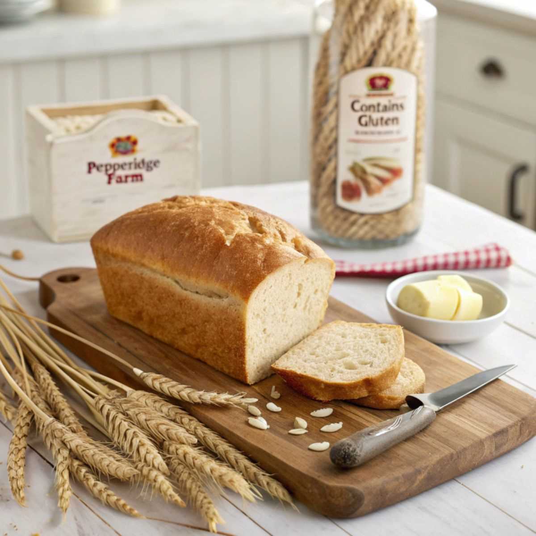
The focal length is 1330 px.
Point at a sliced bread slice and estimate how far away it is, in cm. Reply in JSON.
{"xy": [343, 361], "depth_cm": 110.6}
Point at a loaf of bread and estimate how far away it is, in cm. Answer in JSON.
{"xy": [215, 279], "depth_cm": 113.3}
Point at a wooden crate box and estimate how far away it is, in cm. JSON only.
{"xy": [106, 160], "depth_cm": 146.4}
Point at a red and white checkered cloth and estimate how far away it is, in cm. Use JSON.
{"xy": [429, 263], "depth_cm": 136.0}
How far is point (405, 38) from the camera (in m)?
1.35
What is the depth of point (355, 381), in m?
1.07
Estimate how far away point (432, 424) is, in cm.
105.4
